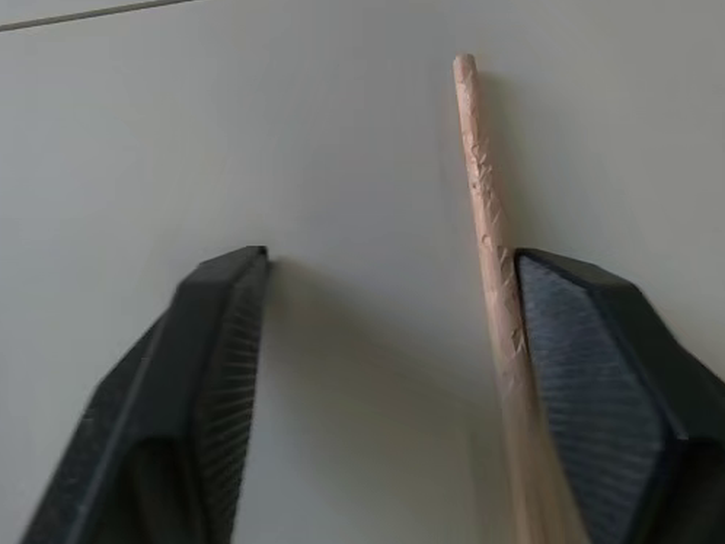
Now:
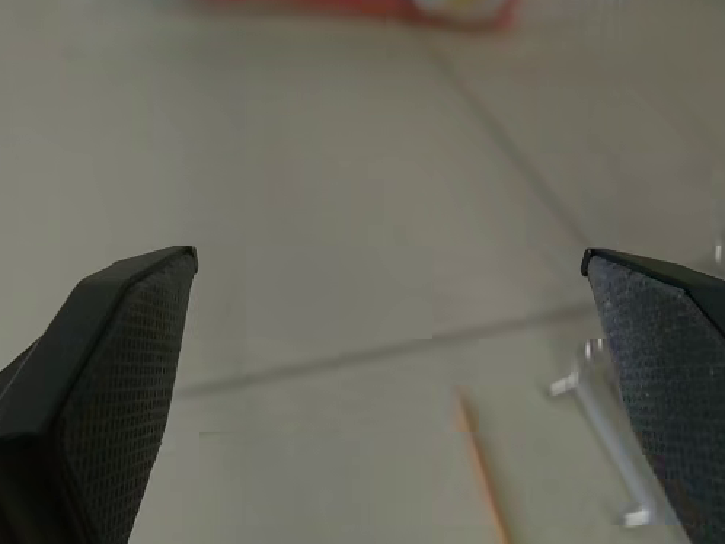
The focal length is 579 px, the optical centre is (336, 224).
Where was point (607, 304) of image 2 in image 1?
on the gripper
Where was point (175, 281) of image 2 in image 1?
on the gripper
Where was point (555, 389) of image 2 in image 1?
out of view
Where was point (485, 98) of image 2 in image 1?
out of view
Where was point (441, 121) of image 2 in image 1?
out of view
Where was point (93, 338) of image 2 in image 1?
on the gripper
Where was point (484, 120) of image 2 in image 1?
out of view
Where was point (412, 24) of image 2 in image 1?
out of view
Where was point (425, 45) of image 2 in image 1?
out of view
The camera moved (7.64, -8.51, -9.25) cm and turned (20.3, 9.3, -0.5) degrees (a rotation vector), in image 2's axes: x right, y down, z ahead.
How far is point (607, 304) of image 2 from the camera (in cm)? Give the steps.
In image 1: it moves with the camera, so can't triangulate
Depth by eye ≈ 9.7 cm
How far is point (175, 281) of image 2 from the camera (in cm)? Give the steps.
In image 1: it moves with the camera, so can't triangulate
Depth by eye ≈ 9.2 cm
